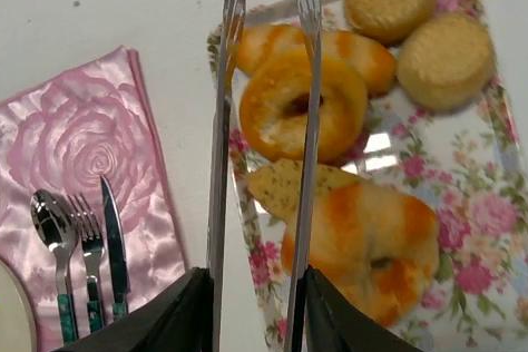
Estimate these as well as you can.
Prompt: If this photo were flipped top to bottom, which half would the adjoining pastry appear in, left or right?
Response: right

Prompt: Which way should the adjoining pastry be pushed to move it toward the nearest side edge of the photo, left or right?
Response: right

